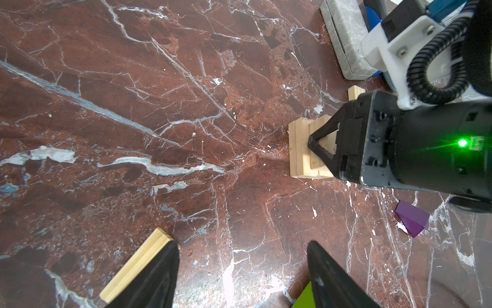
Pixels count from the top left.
Which way do you shift the gripper sideways to widen the gap between it and the purple block near (x=414, y=217)?
left
left or right: which way must the pale wood block near (x=159, y=239) shift to be centred horizontally in the frame?
right
Would getting the pale wood block near (x=159, y=239) to the purple block near (x=414, y=217) involve moving it closer to the camera or farther from the camera?
farther
